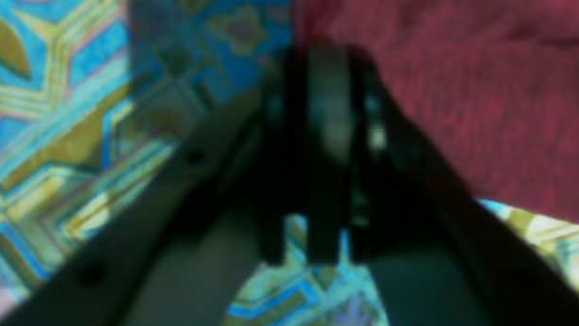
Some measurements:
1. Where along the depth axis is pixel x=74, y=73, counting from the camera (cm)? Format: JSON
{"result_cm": 14.0}
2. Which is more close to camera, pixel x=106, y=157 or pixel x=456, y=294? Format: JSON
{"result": "pixel x=456, y=294"}
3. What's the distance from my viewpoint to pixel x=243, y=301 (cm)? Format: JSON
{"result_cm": 15.7}
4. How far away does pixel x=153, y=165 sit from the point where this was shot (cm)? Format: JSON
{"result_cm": 14.5}
